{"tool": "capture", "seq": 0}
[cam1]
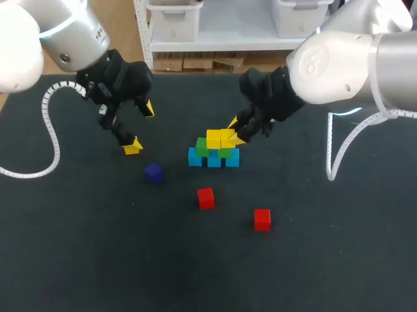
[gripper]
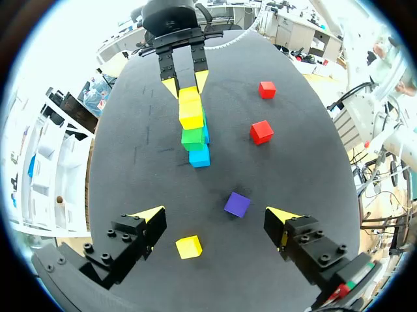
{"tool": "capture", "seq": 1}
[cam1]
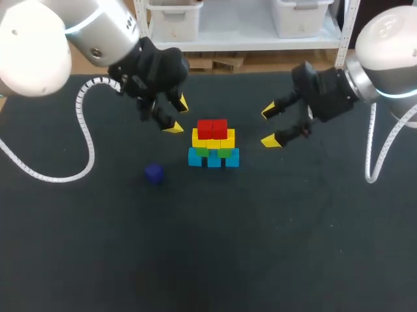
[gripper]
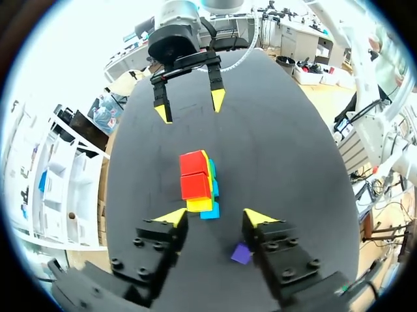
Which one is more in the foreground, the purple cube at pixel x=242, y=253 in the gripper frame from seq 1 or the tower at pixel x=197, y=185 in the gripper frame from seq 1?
The closer one is the tower.
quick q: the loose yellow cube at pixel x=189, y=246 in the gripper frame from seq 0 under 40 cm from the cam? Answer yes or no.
yes
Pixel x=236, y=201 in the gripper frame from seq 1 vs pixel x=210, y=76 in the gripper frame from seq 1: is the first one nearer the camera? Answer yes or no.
no
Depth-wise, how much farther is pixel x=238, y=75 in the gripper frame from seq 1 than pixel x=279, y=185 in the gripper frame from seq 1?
Approximately 16.8 cm.
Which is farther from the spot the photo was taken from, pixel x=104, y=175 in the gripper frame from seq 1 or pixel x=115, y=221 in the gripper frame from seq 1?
That would be pixel x=104, y=175 in the gripper frame from seq 1.
